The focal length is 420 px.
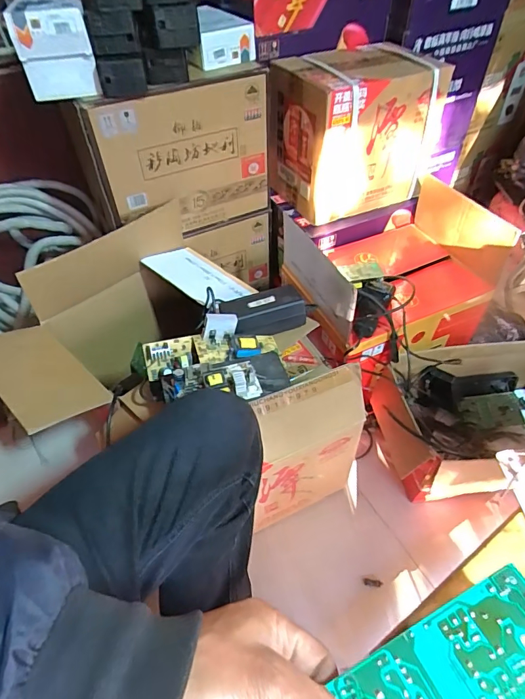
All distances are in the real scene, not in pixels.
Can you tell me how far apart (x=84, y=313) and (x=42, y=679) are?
817mm

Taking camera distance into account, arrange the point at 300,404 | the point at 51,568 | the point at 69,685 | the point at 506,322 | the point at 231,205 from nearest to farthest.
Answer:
the point at 69,685, the point at 51,568, the point at 300,404, the point at 231,205, the point at 506,322

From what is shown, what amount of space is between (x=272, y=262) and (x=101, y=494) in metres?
0.896

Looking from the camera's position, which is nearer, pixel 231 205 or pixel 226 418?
pixel 226 418

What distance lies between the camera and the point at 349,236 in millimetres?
1071

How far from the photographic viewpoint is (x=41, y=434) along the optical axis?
1027mm

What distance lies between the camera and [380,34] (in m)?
0.989

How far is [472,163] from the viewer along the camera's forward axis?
1.466 metres

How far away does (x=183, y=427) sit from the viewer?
18.63 inches

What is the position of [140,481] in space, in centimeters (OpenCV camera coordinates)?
(-12.7, 13.8, 44.4)

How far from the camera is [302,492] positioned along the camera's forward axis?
0.800 metres

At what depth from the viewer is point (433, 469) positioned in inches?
30.15

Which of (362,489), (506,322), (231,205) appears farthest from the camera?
(506,322)

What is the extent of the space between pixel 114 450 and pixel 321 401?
0.308 metres

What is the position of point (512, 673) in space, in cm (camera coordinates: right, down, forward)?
(14.1, 18.3, 24.0)

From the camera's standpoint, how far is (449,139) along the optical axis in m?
1.244

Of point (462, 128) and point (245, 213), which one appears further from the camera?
point (462, 128)

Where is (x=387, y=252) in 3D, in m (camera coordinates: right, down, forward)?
(0.327, -0.253, 1.109)

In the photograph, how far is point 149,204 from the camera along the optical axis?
92.6 cm

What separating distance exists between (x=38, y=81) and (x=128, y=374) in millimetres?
625

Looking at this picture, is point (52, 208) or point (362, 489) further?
point (52, 208)

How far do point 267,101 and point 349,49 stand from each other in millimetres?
242

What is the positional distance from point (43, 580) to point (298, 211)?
3.123 ft
